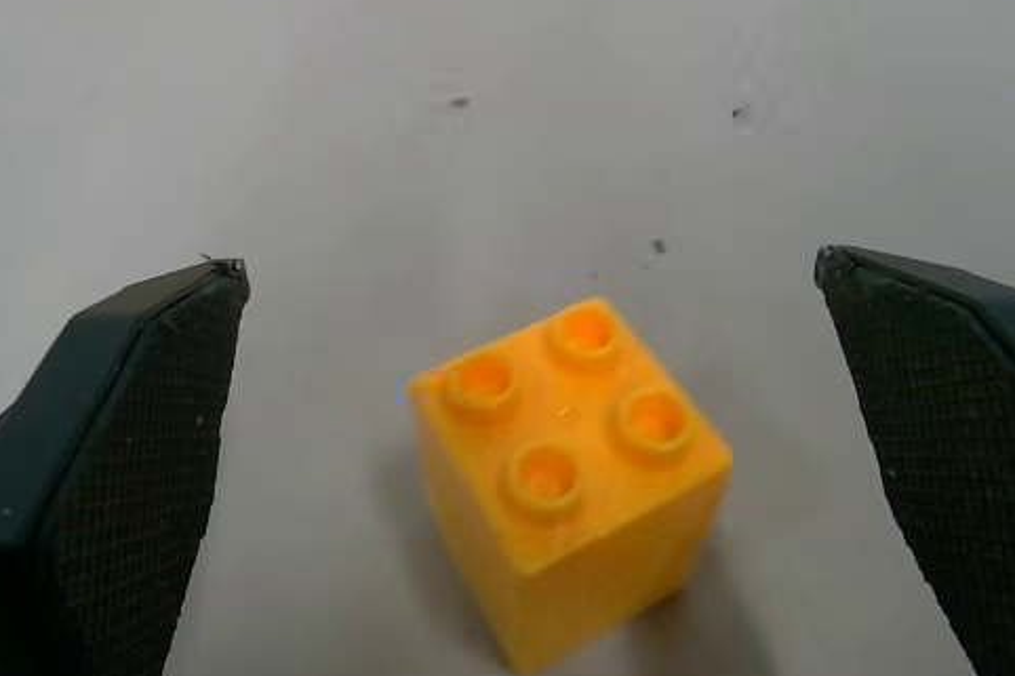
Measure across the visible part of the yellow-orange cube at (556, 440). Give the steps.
Physical span ≈ 4.3 cm
Edge pixels: (501, 340), (648, 608)
Apparent span = √((648 − 501)² + (608 − 340)²) = 306 px
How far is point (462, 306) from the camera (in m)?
0.16
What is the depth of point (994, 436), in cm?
6.9
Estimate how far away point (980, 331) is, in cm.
7.2
